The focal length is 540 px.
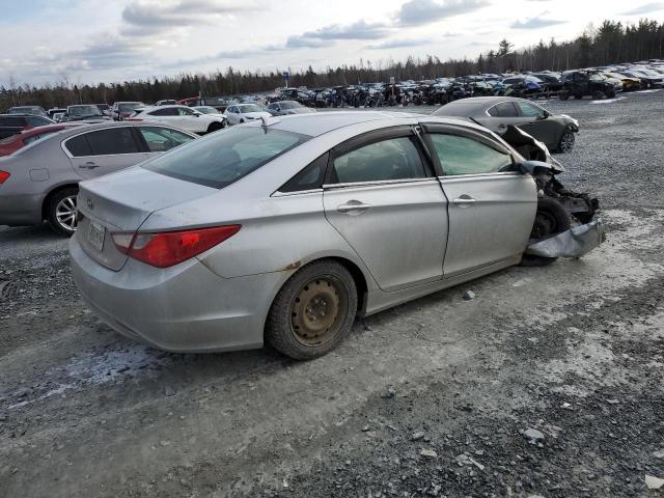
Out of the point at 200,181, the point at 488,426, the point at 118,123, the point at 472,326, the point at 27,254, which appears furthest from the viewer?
the point at 118,123

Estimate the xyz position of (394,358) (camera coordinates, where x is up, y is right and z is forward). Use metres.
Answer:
(-0.72, 0.41, 3.55)

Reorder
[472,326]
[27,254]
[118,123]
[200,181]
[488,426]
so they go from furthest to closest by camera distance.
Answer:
1. [118,123]
2. [27,254]
3. [472,326]
4. [200,181]
5. [488,426]

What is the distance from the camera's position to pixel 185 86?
75438mm

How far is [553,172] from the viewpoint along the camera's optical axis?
17.6 feet

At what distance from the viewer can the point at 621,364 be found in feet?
11.2

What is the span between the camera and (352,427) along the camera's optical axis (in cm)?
287

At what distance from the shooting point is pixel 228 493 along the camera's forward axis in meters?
2.44

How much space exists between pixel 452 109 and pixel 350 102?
35.6 meters

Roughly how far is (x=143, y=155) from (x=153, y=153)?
0.16 m

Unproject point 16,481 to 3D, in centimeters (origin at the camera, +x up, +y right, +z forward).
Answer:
(-109, -148, 253)

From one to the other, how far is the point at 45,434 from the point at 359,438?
5.49 ft

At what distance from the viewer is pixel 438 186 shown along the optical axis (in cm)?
398

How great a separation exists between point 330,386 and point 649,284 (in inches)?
124

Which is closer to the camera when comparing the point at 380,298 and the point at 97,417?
the point at 97,417

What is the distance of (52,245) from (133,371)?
3981mm

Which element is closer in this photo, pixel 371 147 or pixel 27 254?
pixel 371 147

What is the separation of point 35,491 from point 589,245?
482cm

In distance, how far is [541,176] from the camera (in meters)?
4.85

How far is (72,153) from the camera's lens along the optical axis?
712 centimetres

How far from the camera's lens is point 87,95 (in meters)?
66.7

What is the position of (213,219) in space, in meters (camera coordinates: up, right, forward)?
(0.16, -0.65, 2.95)

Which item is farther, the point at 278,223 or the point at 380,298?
the point at 380,298
